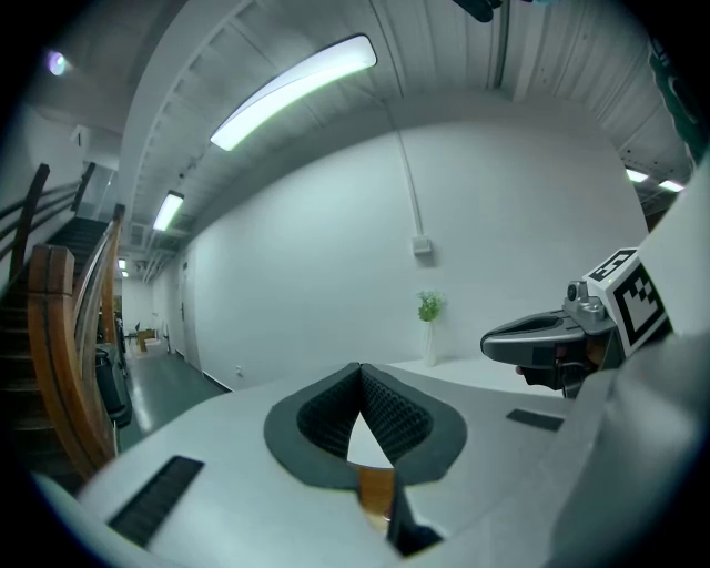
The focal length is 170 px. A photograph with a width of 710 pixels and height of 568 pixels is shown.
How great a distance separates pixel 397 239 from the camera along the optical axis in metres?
0.880

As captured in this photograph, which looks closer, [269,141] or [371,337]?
[371,337]

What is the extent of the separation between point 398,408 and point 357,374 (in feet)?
0.119

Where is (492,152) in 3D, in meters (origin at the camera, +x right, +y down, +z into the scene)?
(0.788, -0.765, 0.676)

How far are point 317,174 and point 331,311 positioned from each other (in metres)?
1.008

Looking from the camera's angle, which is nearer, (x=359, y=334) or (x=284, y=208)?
(x=359, y=334)

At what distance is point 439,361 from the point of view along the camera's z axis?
2.364 feet

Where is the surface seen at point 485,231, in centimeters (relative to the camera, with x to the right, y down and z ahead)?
(64.1, -25.7, 70.7)

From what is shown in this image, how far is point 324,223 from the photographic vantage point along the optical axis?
41.99 inches

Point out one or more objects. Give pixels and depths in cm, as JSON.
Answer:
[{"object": "vase", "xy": [429, 345], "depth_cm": 68.1}]

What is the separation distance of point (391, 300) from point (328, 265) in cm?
43.9

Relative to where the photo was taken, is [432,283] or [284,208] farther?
[284,208]

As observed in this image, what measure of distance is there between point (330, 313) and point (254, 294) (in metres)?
0.785

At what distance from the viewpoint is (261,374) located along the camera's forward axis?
4.116 feet

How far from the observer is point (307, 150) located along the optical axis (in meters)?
1.191

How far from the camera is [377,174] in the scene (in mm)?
942

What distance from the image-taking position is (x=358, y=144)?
1.006m

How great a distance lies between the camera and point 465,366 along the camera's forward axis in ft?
2.002
